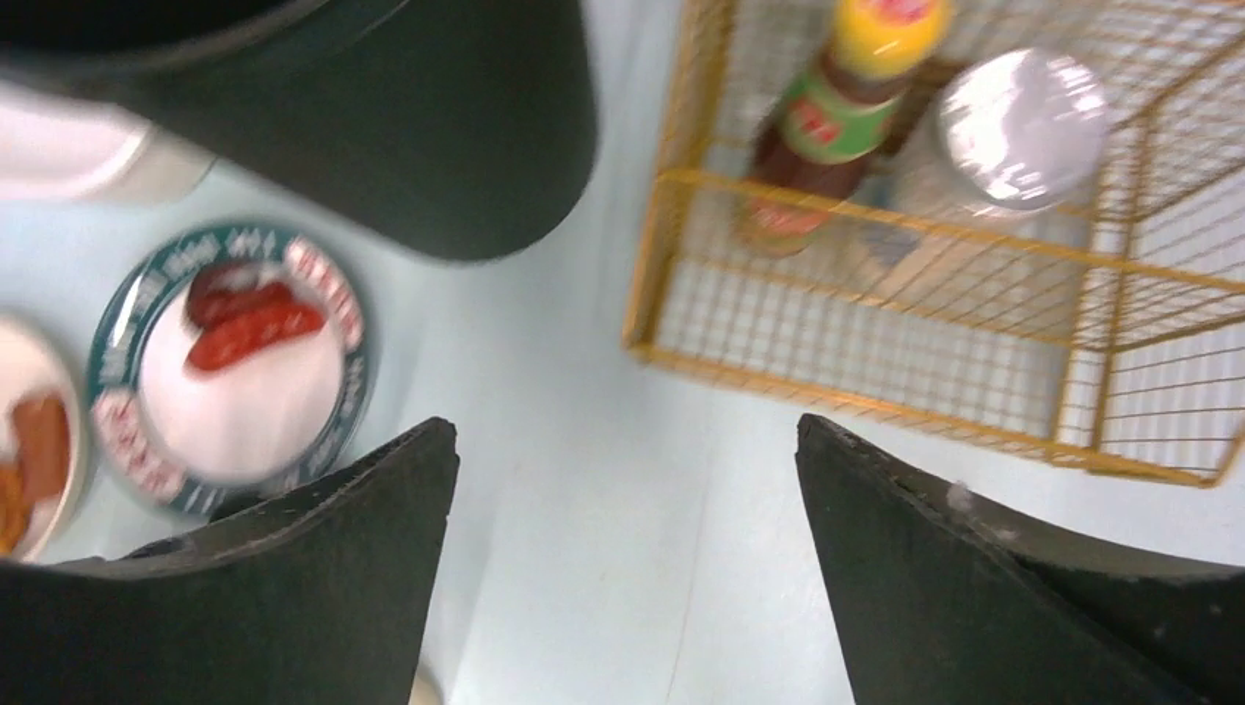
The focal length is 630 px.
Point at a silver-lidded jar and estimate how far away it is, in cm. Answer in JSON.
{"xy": [1000, 153], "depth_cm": 21.8}
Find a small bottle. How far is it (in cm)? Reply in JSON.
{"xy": [827, 124], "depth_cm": 22.9}
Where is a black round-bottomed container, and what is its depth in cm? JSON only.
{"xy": [404, 106], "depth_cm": 21.6}
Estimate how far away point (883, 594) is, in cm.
10.0
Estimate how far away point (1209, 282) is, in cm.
23.8
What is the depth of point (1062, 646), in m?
0.06
